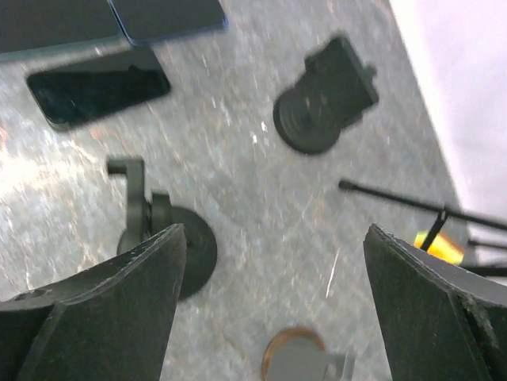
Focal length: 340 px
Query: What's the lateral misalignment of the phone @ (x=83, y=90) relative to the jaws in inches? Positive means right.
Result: -8.8
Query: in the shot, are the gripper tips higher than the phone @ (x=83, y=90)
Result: no
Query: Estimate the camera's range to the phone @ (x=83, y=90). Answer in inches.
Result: 15.5
